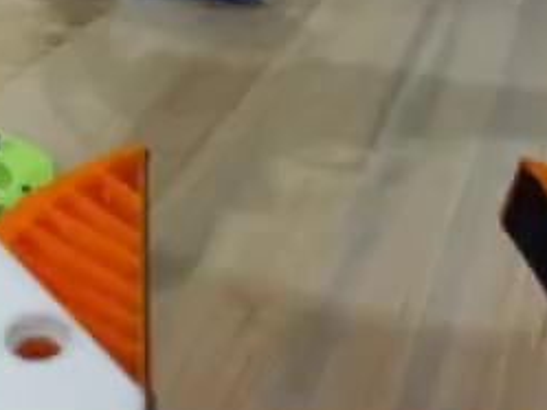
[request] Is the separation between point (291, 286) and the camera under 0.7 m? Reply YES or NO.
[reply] YES
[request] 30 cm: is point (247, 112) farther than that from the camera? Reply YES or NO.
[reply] YES
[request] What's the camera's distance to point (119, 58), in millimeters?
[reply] 544 mm
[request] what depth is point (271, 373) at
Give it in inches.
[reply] 14.2 in
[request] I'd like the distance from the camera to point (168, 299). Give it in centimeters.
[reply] 38.2 cm
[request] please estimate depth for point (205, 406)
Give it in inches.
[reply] 13.4 in
